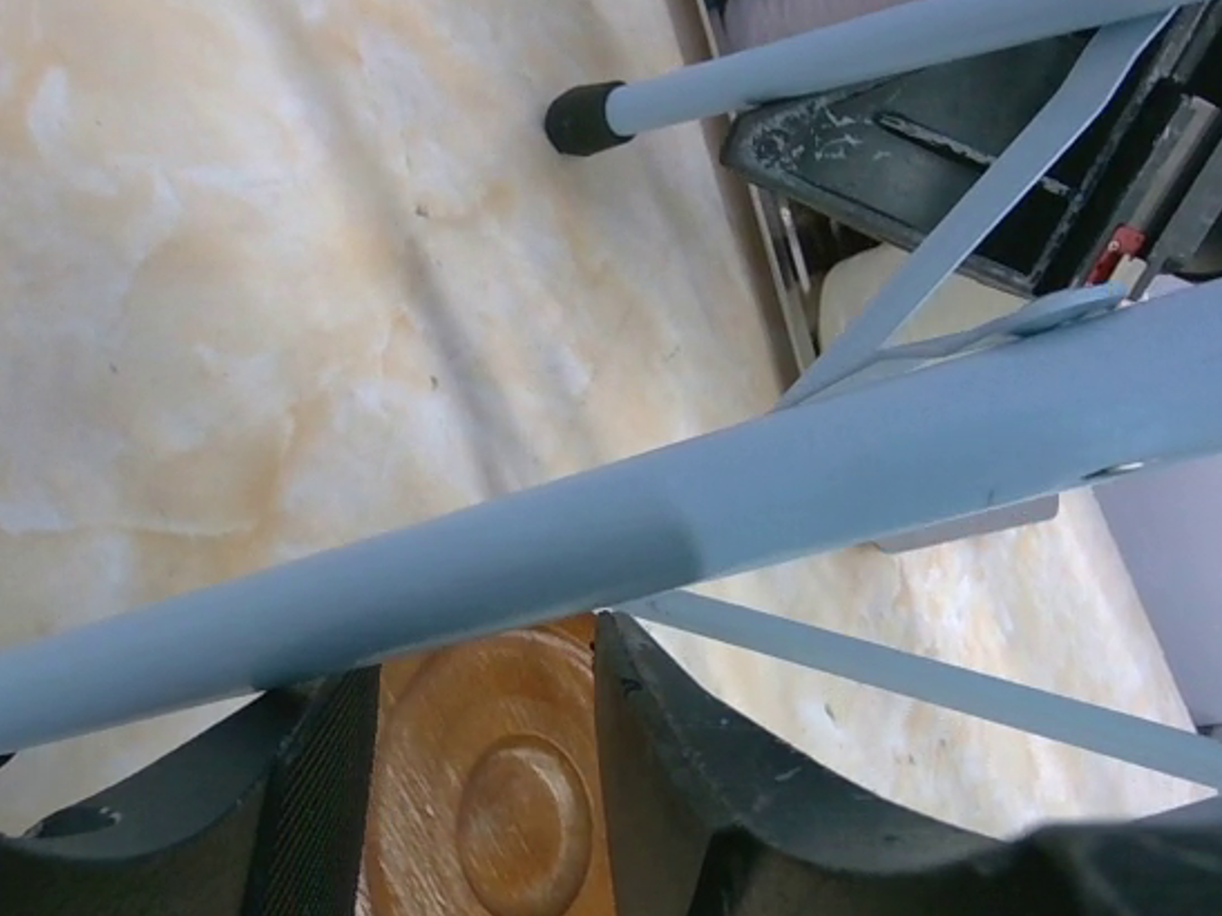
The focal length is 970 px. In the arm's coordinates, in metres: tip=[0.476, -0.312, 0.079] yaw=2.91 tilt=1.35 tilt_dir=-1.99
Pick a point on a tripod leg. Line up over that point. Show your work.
Tripod leg: pixel (461, 566)
Where the gripper would land: (485, 636)
Error right in the picture ≈ -0.031 m
Error up in the picture ≈ -0.005 m, ignoring height (the point only appears above the landing spot because of the viewpoint)
Picture right, in the arm's axes = (cos(yaw), sin(yaw)) = (cos(2.91), sin(2.91)) = (-0.973, 0.230)
Picture up, in the arm's axes = (-sin(yaw), cos(yaw)) = (-0.230, -0.973)
Move = error right × picture right + error up × picture up = -0.031 × (-0.973, 0.230) + (-0.005) × (-0.230, -0.973) = (0.031, -0.002) m
Goal = tip + move = (0.476, -0.312) + (0.031, -0.002) = (0.507, -0.314) m
Length of the move = √(0.031² + (-0.002)²) = 0.031 m
Lined up already (within 0.02 m)? 0.031 ≥ 0.02, so no
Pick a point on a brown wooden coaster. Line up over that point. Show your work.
Brown wooden coaster: pixel (508, 825)
Where the gripper would land: (485, 636)
Error right in the picture ≈ 0.049 m
Error up in the picture ≈ -0.020 m
Picture right, in the arm's axes = (cos(yaw), sin(yaw)) = (cos(2.91), sin(2.91)) = (-0.973, 0.230)
Picture up, in the arm's axes = (-sin(yaw), cos(yaw)) = (-0.230, -0.973)
Move = error right × picture right + error up × picture up = 0.049 × (-0.973, 0.230) + (-0.020) × (-0.230, -0.973) = (-0.043, 0.031) m
Goal = tip + move = (0.476, -0.312) + (-0.043, 0.031) = (0.433, -0.281) m
Length of the move = √((-0.043)² + 0.031²) = 0.053 m
Lined up already (within 0.02 m)? 0.053 ≥ 0.02, so no
